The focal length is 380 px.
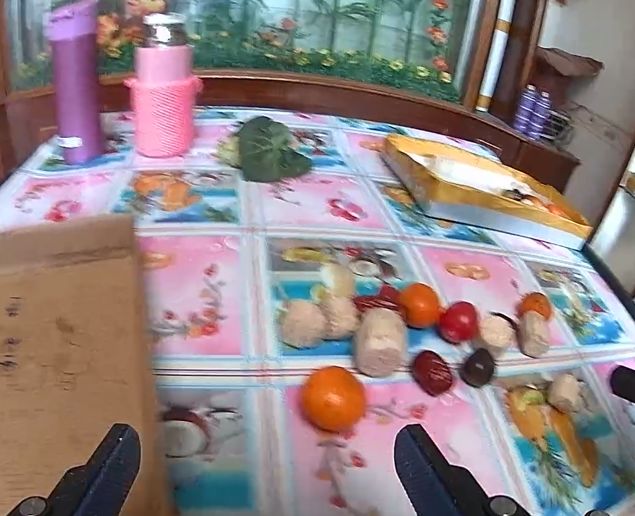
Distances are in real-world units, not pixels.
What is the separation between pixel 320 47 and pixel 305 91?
0.672 feet

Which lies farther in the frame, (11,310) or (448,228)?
(448,228)

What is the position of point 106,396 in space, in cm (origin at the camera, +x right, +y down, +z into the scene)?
(-11.3, 7.2, 16.9)

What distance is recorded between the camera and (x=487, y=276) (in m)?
0.345

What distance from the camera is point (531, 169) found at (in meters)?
1.412

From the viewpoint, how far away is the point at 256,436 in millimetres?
175

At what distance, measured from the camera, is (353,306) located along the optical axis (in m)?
0.238

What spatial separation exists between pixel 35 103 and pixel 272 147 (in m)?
1.181

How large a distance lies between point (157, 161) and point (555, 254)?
1.717 feet

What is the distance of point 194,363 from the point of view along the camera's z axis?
0.672 ft

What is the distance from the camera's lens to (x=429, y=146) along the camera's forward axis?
552 mm

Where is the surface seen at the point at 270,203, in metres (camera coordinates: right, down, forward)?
(-0.046, -0.055, 0.374)

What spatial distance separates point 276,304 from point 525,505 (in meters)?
0.212

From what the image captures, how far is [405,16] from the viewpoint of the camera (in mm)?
1234

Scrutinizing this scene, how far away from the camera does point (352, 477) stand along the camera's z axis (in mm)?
166

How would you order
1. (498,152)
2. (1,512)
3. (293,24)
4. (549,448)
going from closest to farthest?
(1,512), (549,448), (293,24), (498,152)

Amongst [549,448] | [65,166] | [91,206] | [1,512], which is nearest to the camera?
[1,512]

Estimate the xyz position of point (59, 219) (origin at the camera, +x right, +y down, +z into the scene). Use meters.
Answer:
(-0.246, -0.048, 0.304)

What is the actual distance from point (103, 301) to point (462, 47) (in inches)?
63.42

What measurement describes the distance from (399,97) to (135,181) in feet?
3.835

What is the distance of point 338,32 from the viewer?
1.230 metres

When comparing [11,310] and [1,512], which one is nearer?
[1,512]
